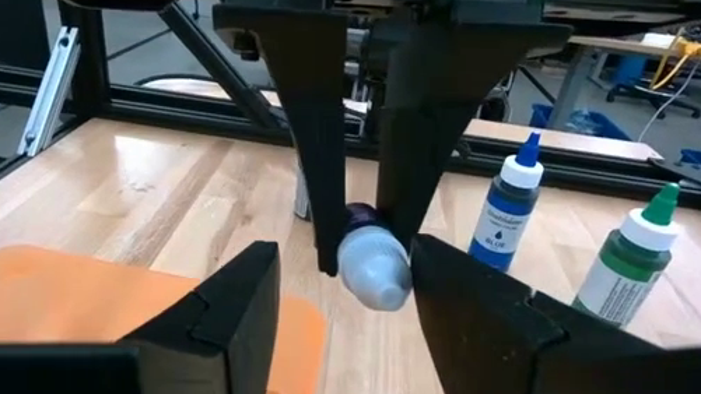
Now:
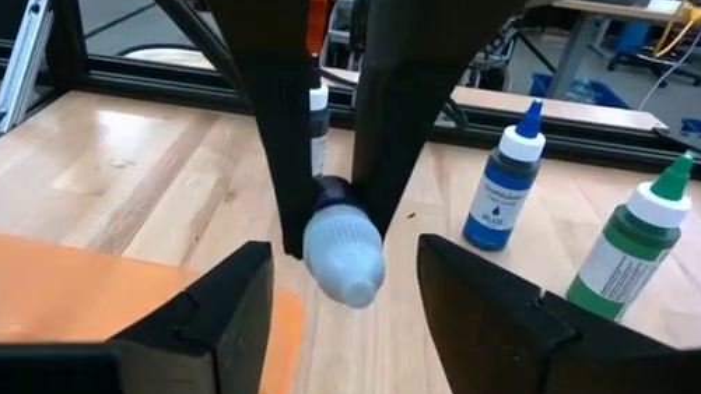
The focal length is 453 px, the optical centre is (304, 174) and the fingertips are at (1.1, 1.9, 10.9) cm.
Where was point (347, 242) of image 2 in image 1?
[379, 256]
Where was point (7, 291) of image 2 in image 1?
[47, 302]
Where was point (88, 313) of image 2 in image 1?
[118, 322]
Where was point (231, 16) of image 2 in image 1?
[282, 64]
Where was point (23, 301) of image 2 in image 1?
[61, 311]
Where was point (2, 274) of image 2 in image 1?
[43, 286]
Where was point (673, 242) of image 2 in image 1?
[664, 264]
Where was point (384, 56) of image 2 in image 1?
[406, 97]
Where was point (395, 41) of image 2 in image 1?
[415, 84]
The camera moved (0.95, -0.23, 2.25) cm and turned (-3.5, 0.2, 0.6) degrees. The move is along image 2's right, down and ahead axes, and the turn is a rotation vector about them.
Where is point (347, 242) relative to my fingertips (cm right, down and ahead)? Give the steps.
In image 1: (379, 256)
Lens distortion: small
With the camera's turn undone = (379, 256) rotated by (3.5, -0.2, -0.6) degrees = (377, 227)
Parallax in x = 377 - 347 = 30 px
Pixels from centre = 377 - 304 = 73 px
Depth = (focal length · move right - pixels from centre · move ahead) / parallax = (453 · 0.95 - 73 · 2.25) / 30 = (430.35 - 164.25) / 30 = 266.1 / 30 = 8.9 cm
Right of the camera = (x - centre x) · depth / focal length = (347 - 304) · 8.9 / 453 = 0.8 cm
Down from the camera = (y - centre y) · depth / focal length = (242 - 174) · 8.9 / 453 = 1.3 cm
From the fingertips = (right, down, depth) - fingertips = (0.8, 1.3, 8.9) - (1.1, 1.9, 10.9) = (-0.3, -0.6, -2.0) cm
If I closed now, would that point be between the fingertips? maybe
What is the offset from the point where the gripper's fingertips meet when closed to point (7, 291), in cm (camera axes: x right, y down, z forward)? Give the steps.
In image 1: (47, 302)
Lens distortion: small
With the camera's turn undone = (47, 302) rotated by (3.5, -0.2, -0.6) degrees = (50, 275)
Parallax in x = 50 - 7 = 43 px
Pixels from centre = 50 - 304 = -254 px
Depth = (focal length · move right - pixels from centre · move ahead) / parallax = (453 · 0.95 - (-254) · 2.25) / 43 = (430.35 - (-571.5)) / 43 = 1001.85 / 43 = 23.3 cm
Right of the camera ≈ -15.5 cm
Down from the camera ≈ 6.1 cm
From the fingertips = (right, down, depth) - fingertips = (-15.5, 6.1, 23.3) - (1.1, 1.9, 10.9) = (-16.6, 4.2, 12.4) cm
If I closed now, would that point be between the fingertips? no
